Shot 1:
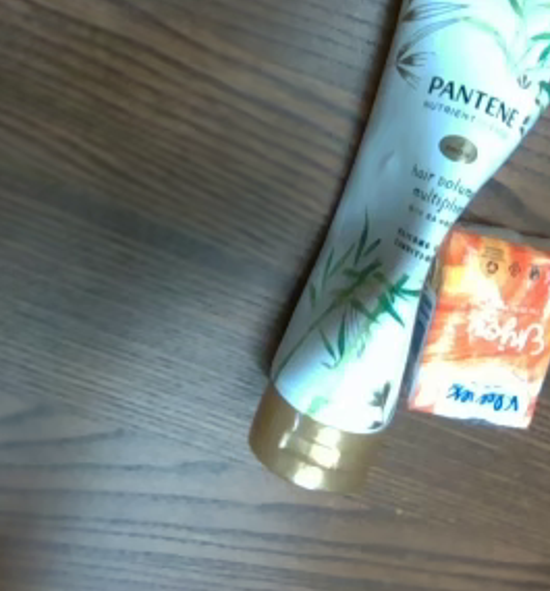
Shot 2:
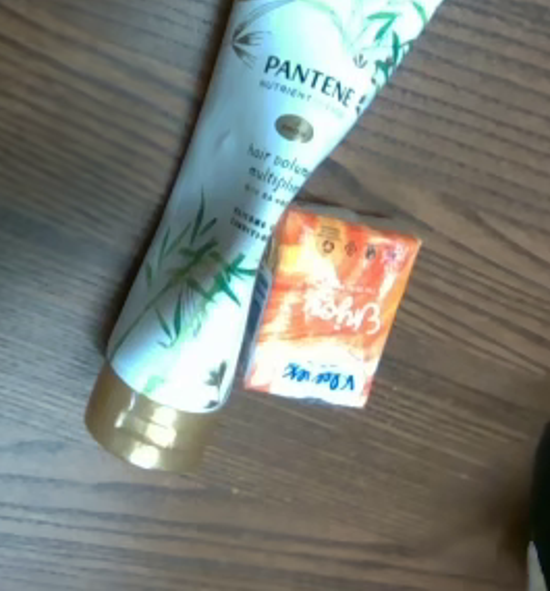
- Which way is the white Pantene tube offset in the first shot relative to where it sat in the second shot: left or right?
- Right.
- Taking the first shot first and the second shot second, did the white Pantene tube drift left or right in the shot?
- Left.
